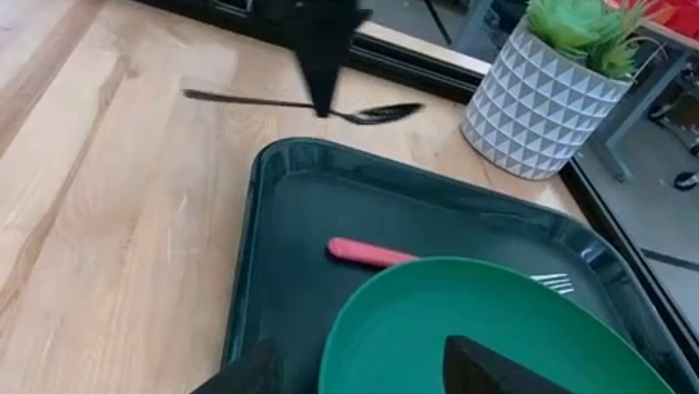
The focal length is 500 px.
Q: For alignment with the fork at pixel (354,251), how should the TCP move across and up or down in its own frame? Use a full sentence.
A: In gripper coordinates, pointing the fingers straight at the fork at pixel (354,251) calls for a shift of 1.7 cm right and 5.7 cm down.
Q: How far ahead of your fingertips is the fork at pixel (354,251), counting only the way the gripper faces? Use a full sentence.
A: Ignoring sideways offset, the fork at pixel (354,251) is ahead of the fingertips along the gripper's axis by 24.5 cm.
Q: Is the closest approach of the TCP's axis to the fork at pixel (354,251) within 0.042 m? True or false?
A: False.
